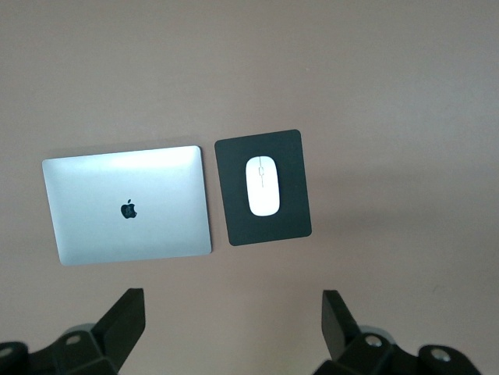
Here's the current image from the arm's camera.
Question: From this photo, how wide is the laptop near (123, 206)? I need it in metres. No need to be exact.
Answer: Approximately 0.21 metres

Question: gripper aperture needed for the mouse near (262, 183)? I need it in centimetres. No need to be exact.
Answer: Approximately 6 centimetres

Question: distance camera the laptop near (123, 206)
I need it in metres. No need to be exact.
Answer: Approximately 0.58 metres

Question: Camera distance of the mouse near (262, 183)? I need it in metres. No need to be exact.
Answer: Approximately 0.57 metres

